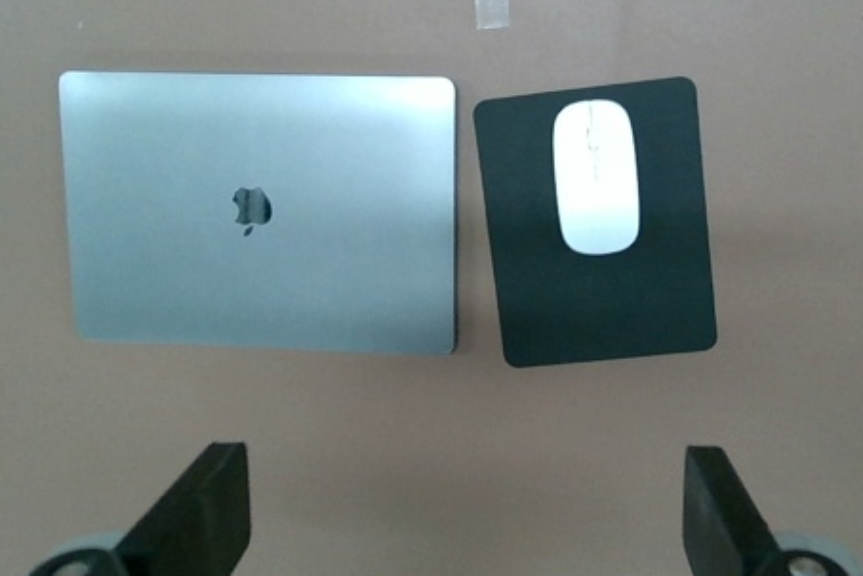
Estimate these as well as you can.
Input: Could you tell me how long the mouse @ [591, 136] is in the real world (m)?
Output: 0.115
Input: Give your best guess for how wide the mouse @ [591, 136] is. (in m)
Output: 0.059
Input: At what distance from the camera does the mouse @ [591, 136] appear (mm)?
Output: 540
